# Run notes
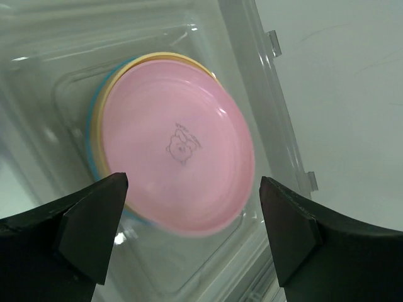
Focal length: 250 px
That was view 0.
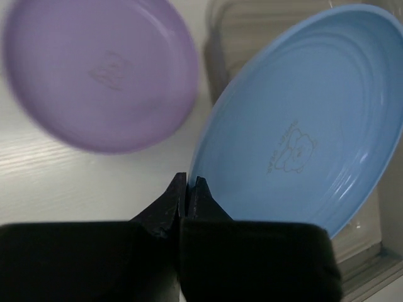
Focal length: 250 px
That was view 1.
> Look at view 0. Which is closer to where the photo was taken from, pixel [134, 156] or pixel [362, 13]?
Pixel [134, 156].
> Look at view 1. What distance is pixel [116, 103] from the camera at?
29.0 cm.
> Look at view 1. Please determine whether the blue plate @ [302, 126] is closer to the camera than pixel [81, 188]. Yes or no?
Yes.
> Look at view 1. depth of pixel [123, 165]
29.7 cm.
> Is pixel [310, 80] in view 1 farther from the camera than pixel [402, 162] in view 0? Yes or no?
No.
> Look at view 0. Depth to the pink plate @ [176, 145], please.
28.2 cm.
